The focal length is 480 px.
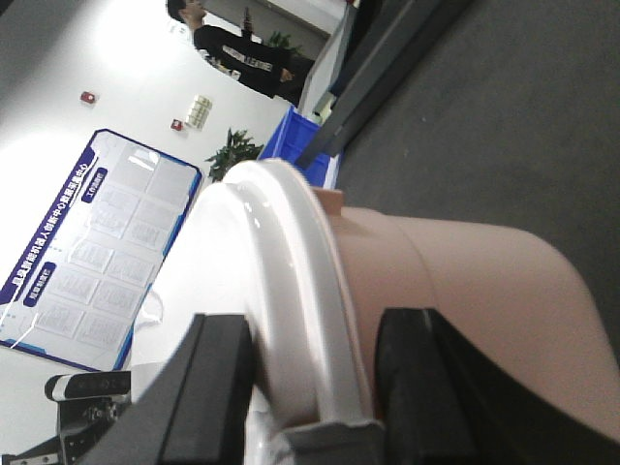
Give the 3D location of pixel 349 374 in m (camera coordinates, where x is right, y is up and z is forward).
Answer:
(0.009, -0.034, 0.104)

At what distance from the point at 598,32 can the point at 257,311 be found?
502 millimetres

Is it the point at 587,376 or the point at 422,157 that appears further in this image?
the point at 422,157

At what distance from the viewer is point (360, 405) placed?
0.333ft

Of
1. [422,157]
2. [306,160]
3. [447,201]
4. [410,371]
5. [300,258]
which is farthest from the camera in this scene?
[306,160]

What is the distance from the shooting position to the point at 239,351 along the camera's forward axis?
0.098m

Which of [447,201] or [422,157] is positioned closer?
[447,201]

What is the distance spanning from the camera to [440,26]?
84.3cm

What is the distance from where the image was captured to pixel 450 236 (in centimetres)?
17.2

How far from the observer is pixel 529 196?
0.459 m

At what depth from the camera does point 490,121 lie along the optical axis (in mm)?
596

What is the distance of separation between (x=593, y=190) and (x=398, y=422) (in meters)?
0.375

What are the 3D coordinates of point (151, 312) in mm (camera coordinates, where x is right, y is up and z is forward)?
(-62, -38, 191)

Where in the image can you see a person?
[232,47]

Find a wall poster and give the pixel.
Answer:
(87, 252)

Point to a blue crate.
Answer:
(302,142)

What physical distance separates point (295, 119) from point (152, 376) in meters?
1.338

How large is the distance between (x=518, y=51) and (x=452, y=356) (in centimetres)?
60.1

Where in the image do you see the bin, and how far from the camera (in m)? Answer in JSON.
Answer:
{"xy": [455, 291], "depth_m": 0.150}

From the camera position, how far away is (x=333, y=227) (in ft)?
0.459

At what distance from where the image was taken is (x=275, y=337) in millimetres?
106
